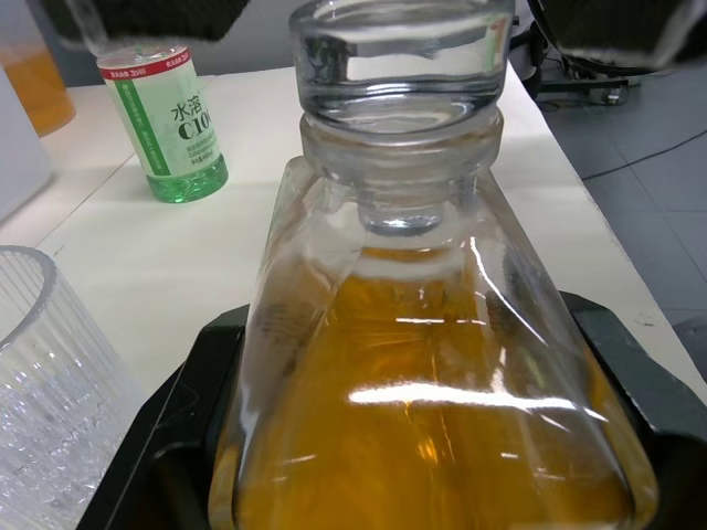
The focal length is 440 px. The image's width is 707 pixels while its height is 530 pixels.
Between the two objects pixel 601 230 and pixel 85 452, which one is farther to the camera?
pixel 601 230

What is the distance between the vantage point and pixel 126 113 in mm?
306

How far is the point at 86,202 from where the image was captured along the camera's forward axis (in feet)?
1.182

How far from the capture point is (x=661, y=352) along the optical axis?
7.28 inches

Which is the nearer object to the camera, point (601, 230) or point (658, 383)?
point (658, 383)

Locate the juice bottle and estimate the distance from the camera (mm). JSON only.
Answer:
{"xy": [166, 126], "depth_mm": 306}

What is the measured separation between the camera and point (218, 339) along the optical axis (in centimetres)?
7.1

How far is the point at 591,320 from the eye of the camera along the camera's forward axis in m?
0.071

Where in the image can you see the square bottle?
(426, 374)

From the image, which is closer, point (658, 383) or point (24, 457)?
point (658, 383)

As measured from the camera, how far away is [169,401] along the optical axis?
0.208 ft

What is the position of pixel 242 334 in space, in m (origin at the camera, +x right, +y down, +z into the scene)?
(-0.018, 0.012, 0.073)

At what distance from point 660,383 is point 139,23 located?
97mm

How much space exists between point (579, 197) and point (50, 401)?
0.958ft

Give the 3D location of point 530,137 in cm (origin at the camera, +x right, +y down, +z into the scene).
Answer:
(14.5, -10.2, 35.1)

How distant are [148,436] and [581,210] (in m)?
0.276

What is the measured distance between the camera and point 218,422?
6.1 centimetres

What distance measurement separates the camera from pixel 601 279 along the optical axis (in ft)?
0.733
